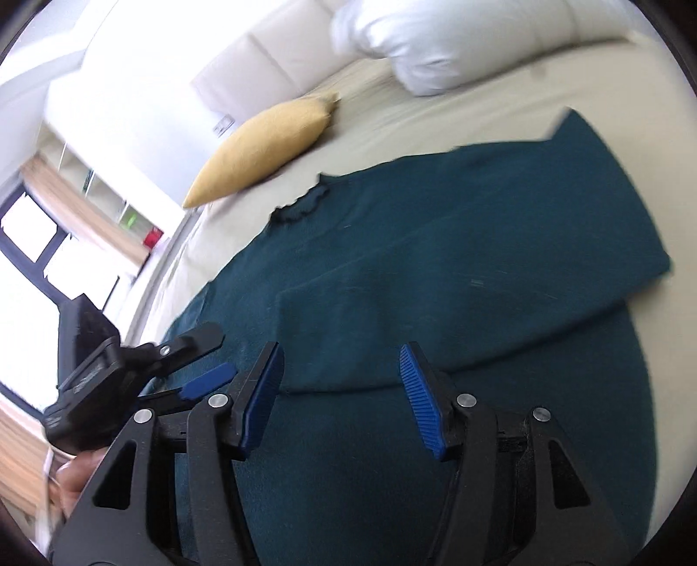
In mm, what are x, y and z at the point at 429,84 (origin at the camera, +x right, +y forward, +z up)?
(163, 375, 357)

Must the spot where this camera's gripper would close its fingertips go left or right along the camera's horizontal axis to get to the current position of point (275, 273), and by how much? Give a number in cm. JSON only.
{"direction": "left", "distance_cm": 8.0}

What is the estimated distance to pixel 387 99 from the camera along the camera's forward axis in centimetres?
53.7

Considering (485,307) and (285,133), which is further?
(285,133)

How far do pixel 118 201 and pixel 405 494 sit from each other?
10.409 ft

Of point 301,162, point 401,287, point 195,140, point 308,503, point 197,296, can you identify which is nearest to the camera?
point 308,503

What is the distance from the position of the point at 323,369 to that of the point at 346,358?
0.021 metres

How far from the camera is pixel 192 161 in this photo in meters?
2.031

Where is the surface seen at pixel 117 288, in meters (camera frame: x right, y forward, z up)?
(-2.437, 2.185, -0.101)

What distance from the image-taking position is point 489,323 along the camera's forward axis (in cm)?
13.9

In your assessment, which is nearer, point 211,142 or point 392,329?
point 392,329

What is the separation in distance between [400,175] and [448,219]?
107mm

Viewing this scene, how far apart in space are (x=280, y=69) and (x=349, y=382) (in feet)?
6.199

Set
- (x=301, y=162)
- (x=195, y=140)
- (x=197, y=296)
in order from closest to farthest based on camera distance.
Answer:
(x=197, y=296) → (x=301, y=162) → (x=195, y=140)

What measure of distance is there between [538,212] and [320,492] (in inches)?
9.55

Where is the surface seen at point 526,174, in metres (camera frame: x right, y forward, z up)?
(0.157, 0.174, 0.089)

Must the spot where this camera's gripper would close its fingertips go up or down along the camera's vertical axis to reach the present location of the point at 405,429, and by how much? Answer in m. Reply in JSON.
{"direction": "down", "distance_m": 0.050}

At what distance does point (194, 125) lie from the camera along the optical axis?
6.107 feet

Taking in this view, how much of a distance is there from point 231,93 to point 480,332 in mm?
2095

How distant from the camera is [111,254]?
6.664ft

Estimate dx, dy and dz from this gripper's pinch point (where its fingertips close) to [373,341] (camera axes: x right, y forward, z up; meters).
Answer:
(0.022, 0.053, -0.006)

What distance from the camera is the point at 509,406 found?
0.106 metres

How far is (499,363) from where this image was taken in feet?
0.410

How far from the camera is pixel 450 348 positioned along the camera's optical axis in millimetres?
146

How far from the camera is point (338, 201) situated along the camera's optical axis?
0.332 m

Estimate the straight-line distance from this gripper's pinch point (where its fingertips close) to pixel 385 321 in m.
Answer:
0.066

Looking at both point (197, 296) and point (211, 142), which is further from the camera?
point (211, 142)
